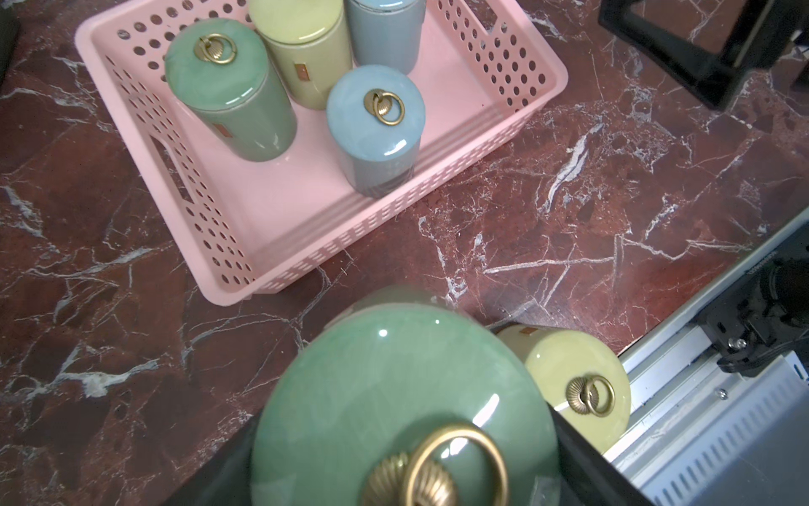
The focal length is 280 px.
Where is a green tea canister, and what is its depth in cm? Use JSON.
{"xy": [395, 386], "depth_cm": 6.5}
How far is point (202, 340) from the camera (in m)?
0.274
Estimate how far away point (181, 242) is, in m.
0.207
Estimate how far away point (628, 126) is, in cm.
33.9
